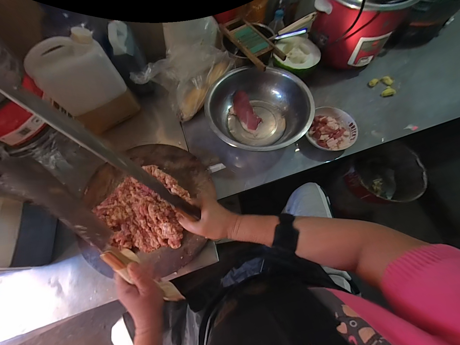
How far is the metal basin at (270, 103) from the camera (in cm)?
67.1
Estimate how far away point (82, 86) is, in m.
0.546
